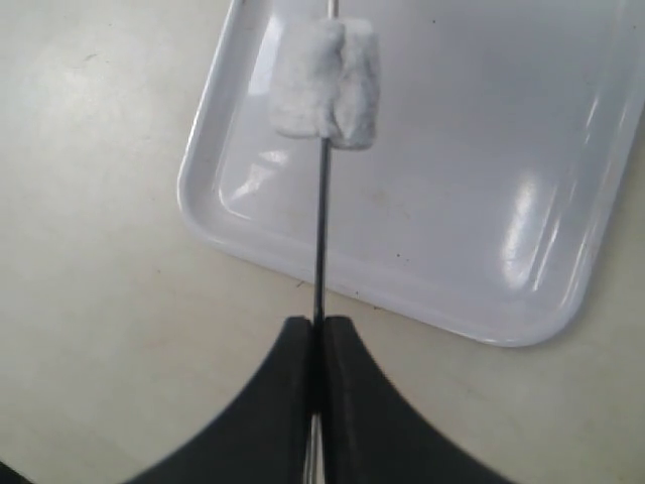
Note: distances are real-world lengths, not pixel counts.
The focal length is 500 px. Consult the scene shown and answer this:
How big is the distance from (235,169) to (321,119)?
17.1 cm

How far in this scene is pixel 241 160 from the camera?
258 millimetres

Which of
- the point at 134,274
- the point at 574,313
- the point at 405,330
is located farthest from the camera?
the point at 134,274

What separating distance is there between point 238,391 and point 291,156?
0.399 ft

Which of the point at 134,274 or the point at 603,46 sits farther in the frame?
the point at 134,274

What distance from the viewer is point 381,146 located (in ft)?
0.787

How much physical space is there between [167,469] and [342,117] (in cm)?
6.4

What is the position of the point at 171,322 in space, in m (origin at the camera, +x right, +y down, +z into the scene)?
(-0.079, 0.054, 0.263)

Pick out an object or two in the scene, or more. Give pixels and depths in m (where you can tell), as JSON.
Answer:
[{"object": "rod", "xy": [319, 231]}, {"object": "tray", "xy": [483, 203], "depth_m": 0.226}]

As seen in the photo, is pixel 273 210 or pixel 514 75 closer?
pixel 514 75

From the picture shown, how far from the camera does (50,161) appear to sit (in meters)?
0.289

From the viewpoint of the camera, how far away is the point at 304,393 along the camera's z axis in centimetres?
8.4

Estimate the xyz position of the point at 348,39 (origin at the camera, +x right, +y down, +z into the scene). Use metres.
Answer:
(0.005, -0.034, 0.094)

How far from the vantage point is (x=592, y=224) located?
0.211 meters

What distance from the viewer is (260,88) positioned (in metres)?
0.258

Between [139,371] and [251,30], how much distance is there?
189 millimetres

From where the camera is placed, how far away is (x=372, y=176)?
24.0 cm

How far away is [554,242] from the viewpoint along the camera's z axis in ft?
0.712
